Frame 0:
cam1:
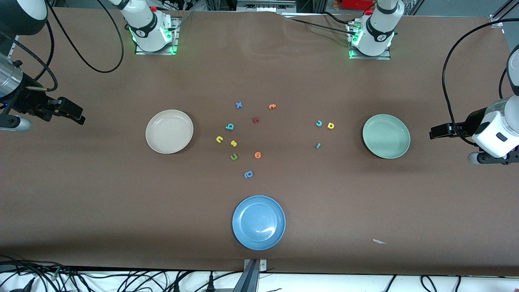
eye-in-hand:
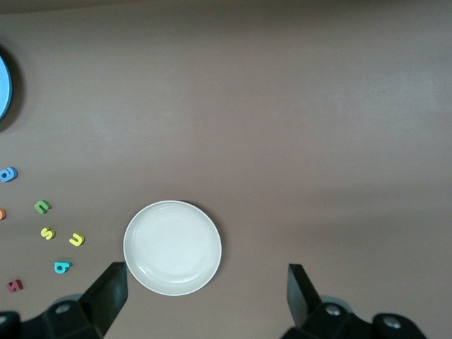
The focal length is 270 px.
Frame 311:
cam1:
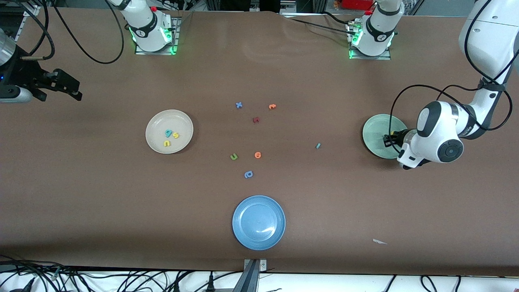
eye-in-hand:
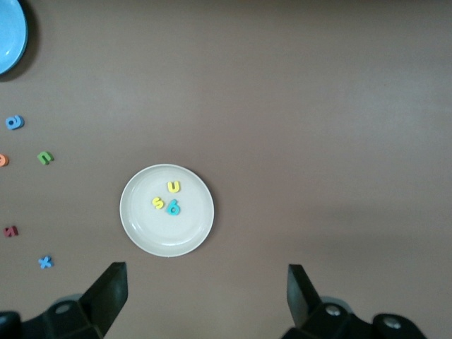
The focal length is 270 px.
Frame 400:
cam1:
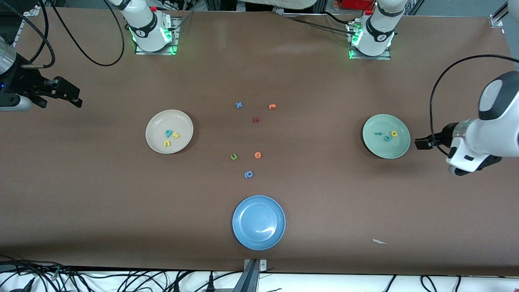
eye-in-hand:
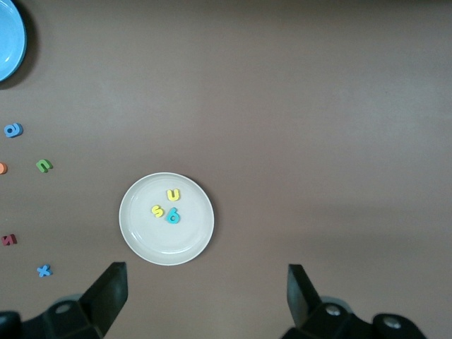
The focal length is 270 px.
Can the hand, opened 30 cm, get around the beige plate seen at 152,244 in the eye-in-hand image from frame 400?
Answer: Yes.
